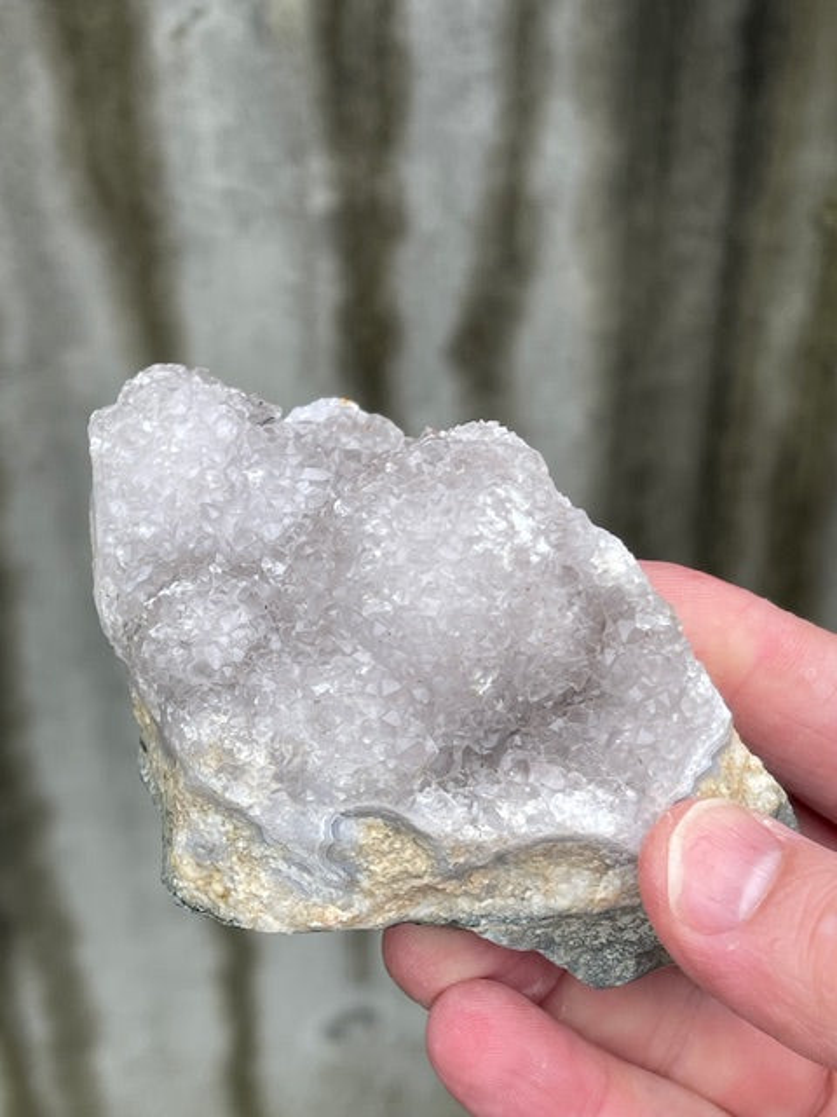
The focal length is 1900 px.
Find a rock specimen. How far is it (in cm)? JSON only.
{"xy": [394, 674], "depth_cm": 21.7}
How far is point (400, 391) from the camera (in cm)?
28.9
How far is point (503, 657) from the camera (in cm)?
21.7
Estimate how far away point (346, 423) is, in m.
0.233
